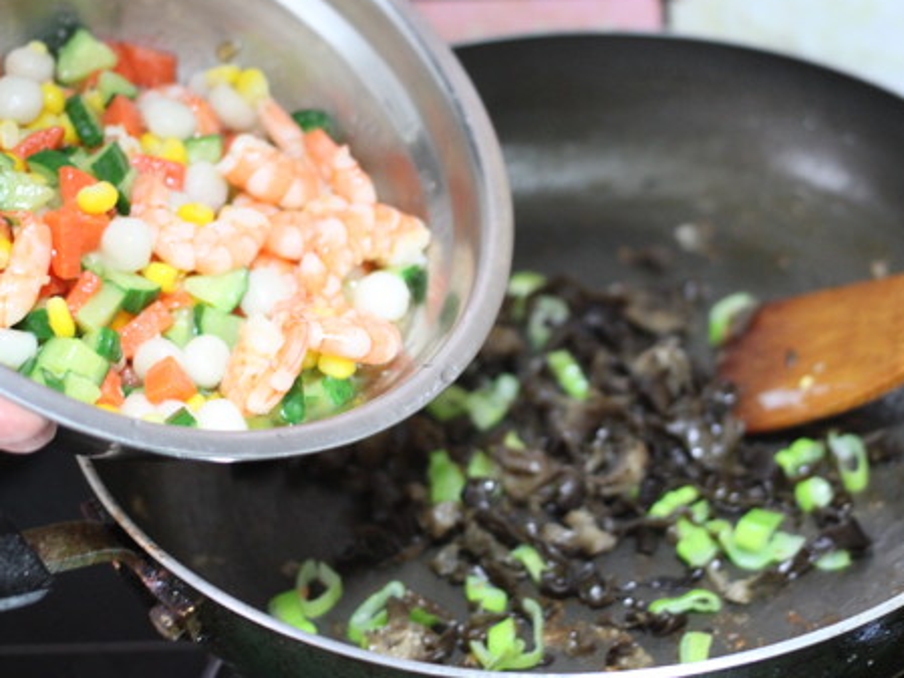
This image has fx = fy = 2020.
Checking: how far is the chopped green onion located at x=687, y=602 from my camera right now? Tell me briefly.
In camera coordinates, the chopped green onion located at x=687, y=602 has a depth of 60.2 cm.
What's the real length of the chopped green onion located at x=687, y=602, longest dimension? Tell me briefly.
The length of the chopped green onion located at x=687, y=602 is about 2.2 cm.
